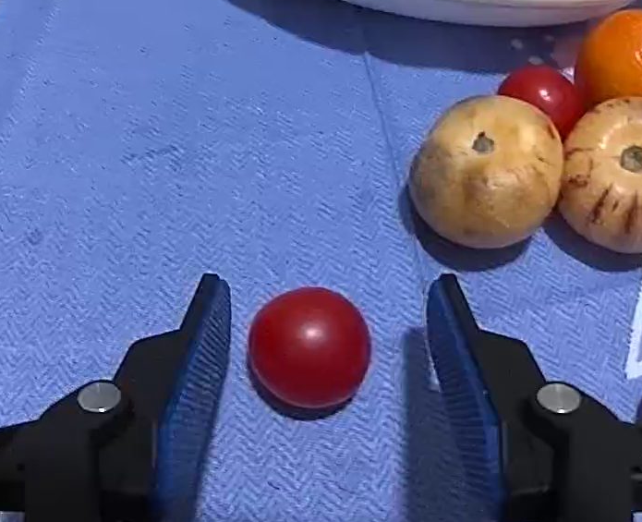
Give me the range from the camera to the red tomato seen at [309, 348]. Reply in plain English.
The red tomato seen at [309, 348] lies at roughly 0.118 m from the camera.
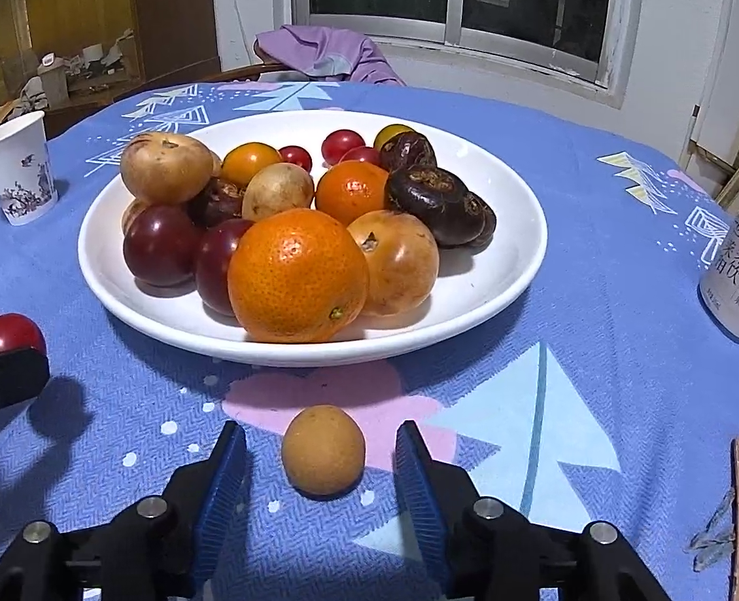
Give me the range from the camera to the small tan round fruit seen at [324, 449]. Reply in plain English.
The small tan round fruit seen at [324, 449] lies at roughly 0.113 m from the camera.
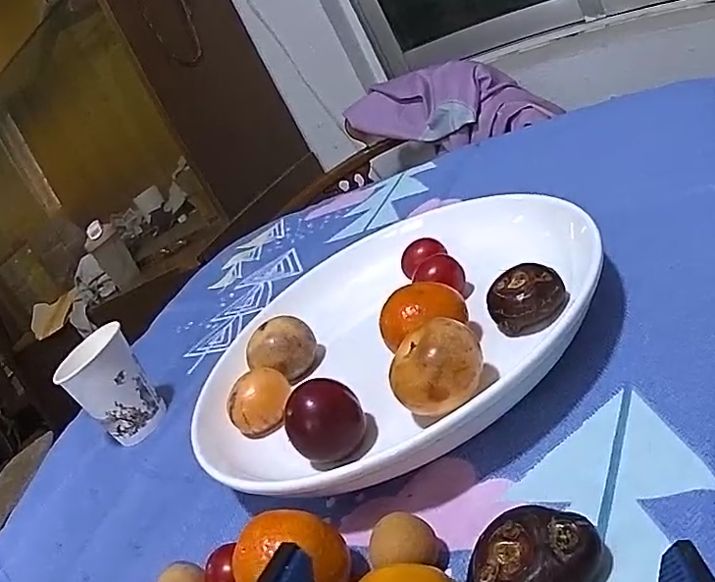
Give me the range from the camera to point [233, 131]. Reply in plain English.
Point [233, 131] lies at roughly 1.422 m from the camera.
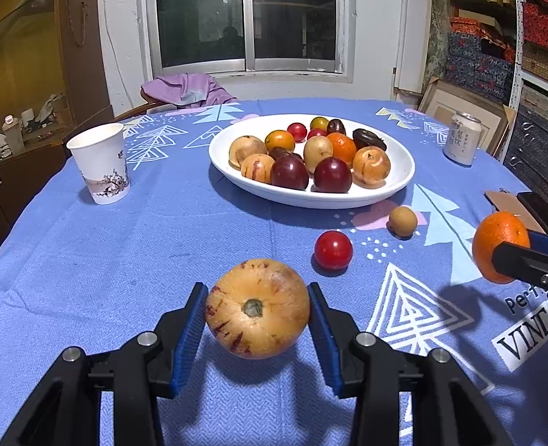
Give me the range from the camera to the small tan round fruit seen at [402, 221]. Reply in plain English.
The small tan round fruit seen at [402, 221] lies at roughly 0.222 m from the camera.
